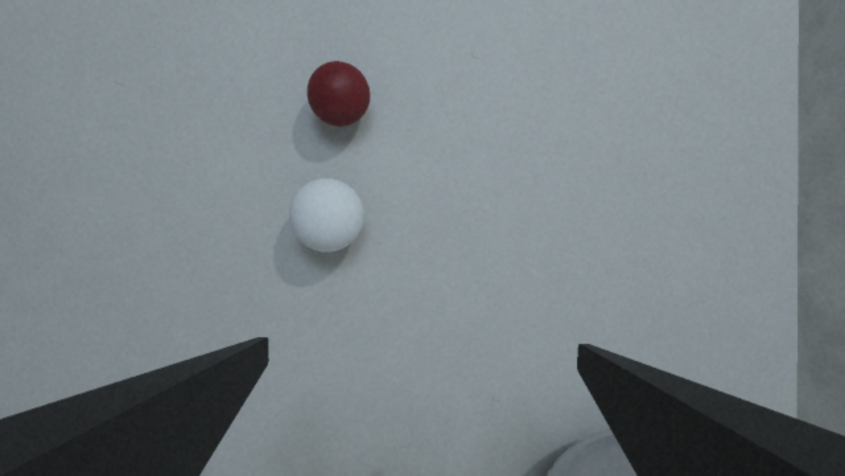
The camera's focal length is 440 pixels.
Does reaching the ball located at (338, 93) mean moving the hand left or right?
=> Left
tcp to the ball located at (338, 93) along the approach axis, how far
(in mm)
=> 97 millimetres
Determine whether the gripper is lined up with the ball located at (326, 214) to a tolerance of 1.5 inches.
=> Nope
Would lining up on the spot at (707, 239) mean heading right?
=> Yep
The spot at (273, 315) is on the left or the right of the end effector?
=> Left
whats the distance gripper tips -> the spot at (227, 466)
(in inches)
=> 8.3 inches
